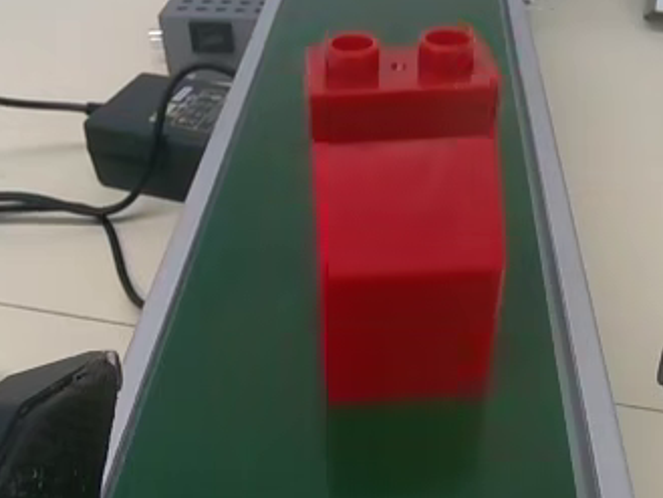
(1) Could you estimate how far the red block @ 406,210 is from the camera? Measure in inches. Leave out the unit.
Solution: 5.5
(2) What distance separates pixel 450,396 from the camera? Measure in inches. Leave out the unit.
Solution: 5.8
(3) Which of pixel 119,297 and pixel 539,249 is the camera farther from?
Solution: pixel 119,297
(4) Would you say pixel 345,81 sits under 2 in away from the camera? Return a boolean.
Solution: false
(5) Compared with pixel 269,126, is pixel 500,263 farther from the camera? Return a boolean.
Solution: false
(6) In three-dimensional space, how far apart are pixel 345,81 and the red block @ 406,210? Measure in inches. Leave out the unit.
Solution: 1.1
